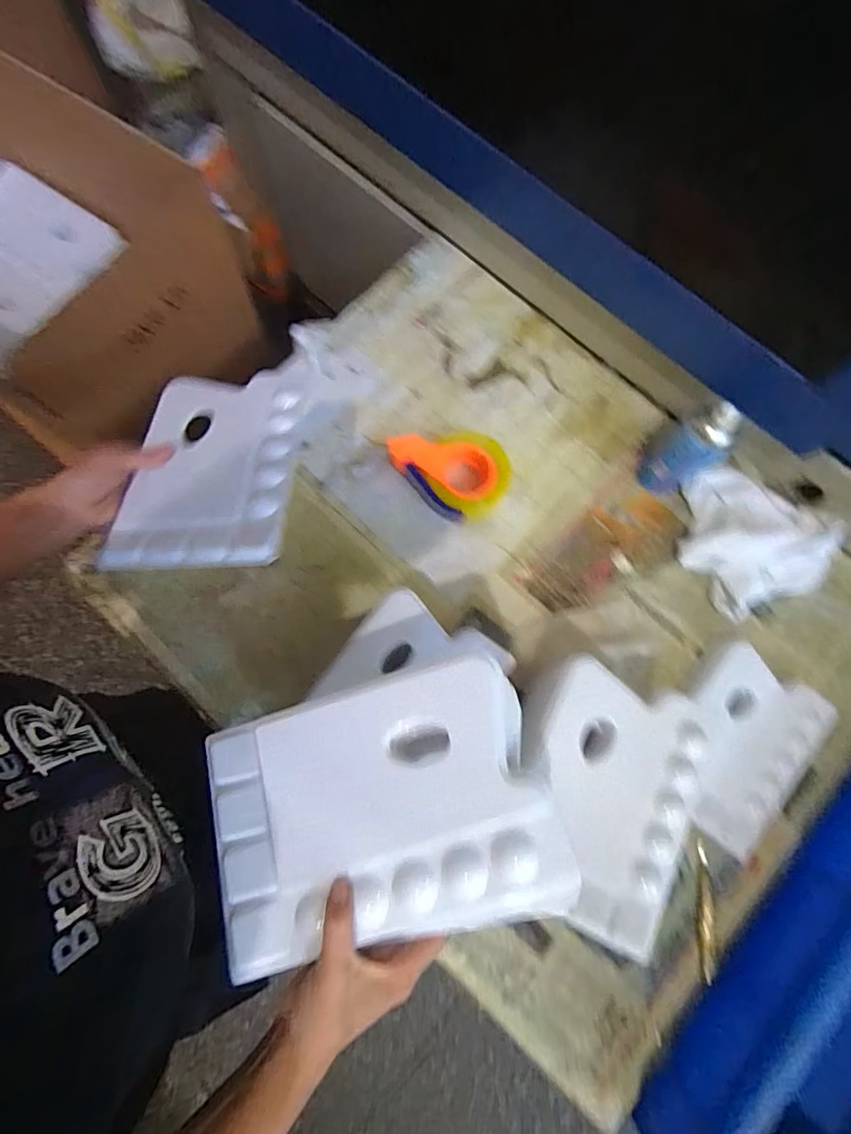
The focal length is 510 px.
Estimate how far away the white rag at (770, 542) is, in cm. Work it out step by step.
Endpoints: (681, 489), (832, 562)
Actual size ≈ 24.2 cm
Size in the image = √((832 - 681)² + (562 - 489)²) = 168 px
Depth = focal length · actual size / size in the image = 510 · 24.2 / 168 = 73.5 cm
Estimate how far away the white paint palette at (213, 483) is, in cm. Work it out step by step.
Endpoints: (106, 537), (282, 537)
Actual size ≈ 17.0 cm
Size in the image = 282 - 106 = 176 px
Depth = focal length · actual size / size in the image = 510 · 17.0 / 176 = 49.3 cm
